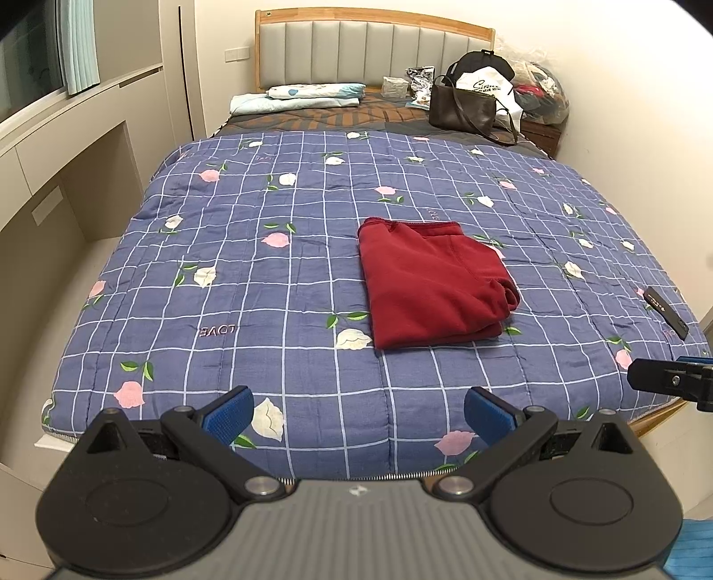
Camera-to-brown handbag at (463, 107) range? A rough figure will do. The depth is 45 inches.
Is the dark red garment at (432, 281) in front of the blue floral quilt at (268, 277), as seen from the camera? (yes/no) Yes
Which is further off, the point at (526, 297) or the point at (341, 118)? My answer is the point at (341, 118).
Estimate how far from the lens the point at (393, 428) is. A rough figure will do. 15 inches or so.
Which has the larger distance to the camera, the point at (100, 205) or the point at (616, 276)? The point at (100, 205).
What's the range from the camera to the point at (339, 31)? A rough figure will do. Looks like 53 inches.
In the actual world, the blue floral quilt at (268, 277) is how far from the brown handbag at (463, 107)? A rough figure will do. About 45 inches, straight-line.
